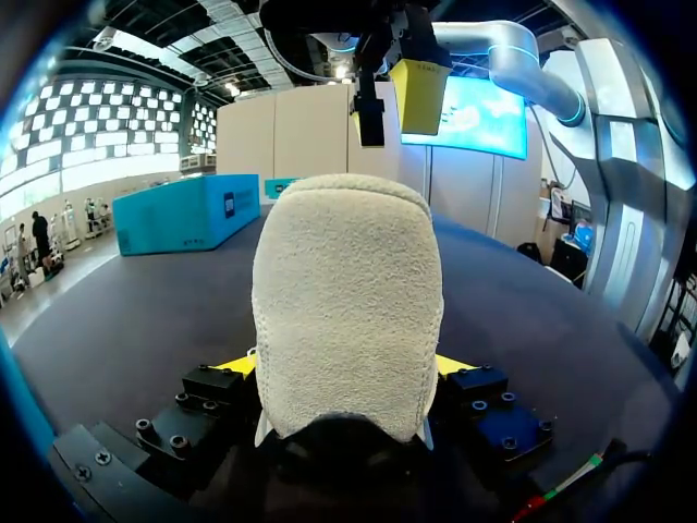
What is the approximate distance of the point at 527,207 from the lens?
2.036m

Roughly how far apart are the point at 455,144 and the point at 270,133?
179.0 cm

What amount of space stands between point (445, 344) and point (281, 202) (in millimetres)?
171

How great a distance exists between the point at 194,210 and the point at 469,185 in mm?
2405

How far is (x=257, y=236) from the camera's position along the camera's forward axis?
47.1 cm

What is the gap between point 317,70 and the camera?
3.807 m

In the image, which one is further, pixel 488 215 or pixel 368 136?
pixel 488 215

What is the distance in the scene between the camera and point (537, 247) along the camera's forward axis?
74.89 inches

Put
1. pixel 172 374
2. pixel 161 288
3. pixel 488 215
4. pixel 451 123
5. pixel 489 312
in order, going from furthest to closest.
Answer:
pixel 488 215 → pixel 451 123 → pixel 161 288 → pixel 489 312 → pixel 172 374

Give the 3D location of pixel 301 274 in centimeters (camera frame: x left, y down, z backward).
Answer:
(1.1, 0.2, -5.6)

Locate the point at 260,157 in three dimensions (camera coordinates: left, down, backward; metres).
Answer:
(0.910, -1.168, -2.141)

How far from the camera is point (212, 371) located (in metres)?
0.068

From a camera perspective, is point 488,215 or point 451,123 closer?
point 451,123

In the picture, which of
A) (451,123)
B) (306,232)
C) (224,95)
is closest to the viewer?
(306,232)

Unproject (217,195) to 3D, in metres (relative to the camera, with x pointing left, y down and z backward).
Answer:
(0.254, -0.141, -0.387)

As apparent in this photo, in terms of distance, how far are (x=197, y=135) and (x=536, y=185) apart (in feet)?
22.443

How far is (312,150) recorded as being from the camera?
6.765 feet

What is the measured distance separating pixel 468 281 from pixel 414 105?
25.5 cm

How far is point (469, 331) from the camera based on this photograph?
184 mm

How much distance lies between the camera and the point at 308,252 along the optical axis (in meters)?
0.055

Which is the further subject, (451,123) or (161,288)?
(451,123)

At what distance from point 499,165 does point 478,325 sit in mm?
2536

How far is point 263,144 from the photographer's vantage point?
208.1 centimetres
